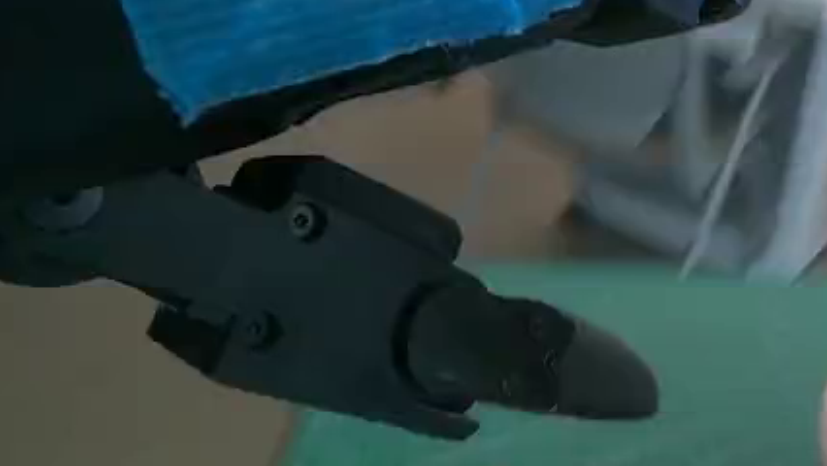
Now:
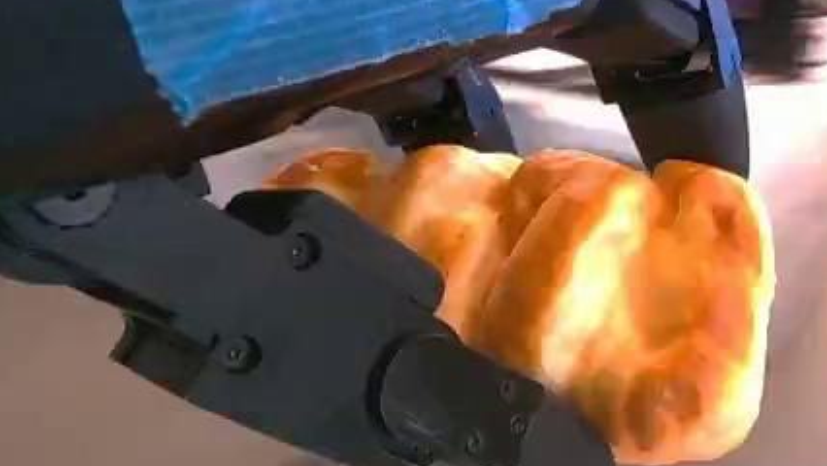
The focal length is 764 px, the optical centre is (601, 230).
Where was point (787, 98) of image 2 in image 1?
out of view
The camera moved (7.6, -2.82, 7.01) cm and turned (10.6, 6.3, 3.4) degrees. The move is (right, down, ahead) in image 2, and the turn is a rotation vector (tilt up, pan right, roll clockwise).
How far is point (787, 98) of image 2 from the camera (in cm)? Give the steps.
Same point in image 1: out of view, so can't triangulate
Depth by eye ≈ 169.2 cm
